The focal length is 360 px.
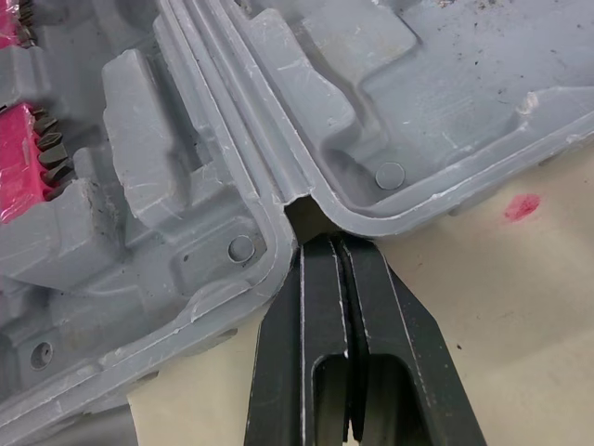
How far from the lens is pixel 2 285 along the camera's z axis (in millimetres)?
117

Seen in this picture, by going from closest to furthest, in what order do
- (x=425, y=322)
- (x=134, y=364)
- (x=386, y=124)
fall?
1. (x=425, y=322)
2. (x=134, y=364)
3. (x=386, y=124)

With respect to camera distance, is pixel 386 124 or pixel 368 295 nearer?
pixel 368 295

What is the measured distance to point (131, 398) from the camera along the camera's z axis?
0.104 metres

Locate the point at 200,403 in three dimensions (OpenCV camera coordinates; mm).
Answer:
(-27, 50, 100)

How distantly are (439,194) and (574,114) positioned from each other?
33 millimetres

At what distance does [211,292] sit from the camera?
3.33 inches

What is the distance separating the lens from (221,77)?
0.106 m

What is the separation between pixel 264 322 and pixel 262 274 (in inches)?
0.74

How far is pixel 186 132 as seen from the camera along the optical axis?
0.390ft

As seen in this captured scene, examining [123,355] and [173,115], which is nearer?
[123,355]

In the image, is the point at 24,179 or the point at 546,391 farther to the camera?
the point at 24,179

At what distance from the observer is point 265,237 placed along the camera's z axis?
8.5cm

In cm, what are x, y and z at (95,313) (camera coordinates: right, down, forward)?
(-6.6, 2.9, 11.6)

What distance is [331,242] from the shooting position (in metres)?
0.091

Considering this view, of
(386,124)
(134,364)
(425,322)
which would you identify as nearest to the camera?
(425,322)

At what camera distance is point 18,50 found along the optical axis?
0.137 metres

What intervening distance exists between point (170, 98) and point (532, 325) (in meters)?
0.130

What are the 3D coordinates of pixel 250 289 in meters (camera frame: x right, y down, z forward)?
(-0.011, 0.015, 0.081)

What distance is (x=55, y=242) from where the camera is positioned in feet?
0.347

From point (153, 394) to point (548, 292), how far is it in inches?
4.37

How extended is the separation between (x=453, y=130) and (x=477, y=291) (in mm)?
45

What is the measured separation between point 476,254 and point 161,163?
0.093 metres
